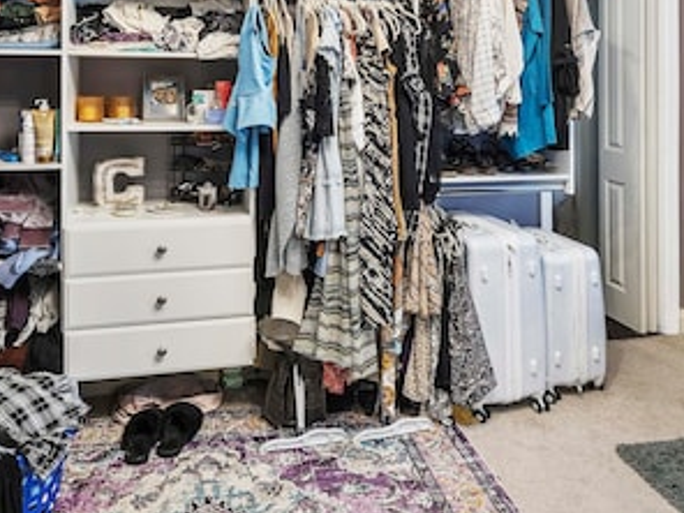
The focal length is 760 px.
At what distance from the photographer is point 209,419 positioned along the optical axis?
3.08 metres

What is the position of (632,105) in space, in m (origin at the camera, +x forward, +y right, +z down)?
(4.01, 1.54, -0.81)

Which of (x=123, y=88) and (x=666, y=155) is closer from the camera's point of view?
(x=123, y=88)

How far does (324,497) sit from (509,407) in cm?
105

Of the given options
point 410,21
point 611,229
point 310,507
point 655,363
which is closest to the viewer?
point 310,507

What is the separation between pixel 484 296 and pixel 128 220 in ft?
4.69

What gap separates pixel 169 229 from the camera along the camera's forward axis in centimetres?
283

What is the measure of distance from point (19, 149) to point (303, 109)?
1092 mm

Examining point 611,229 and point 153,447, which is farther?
point 611,229

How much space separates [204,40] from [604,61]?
7.86ft

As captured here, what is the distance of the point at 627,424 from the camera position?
3.09 metres

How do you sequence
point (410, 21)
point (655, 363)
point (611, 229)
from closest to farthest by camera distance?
1. point (410, 21)
2. point (655, 363)
3. point (611, 229)

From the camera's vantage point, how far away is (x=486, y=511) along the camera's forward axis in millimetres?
2448

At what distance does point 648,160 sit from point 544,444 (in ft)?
5.95

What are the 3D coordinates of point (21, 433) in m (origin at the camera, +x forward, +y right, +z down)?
(2.43, -1.02, 0.56)

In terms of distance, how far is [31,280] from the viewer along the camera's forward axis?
2.97 metres

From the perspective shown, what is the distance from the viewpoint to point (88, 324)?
2809mm

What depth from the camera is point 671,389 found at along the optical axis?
11.2ft

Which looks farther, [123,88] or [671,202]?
[671,202]

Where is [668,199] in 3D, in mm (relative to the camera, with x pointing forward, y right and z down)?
(3945, 1685, -300)

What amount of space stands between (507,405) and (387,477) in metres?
0.81

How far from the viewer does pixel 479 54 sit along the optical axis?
293 cm

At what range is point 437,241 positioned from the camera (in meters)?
3.02
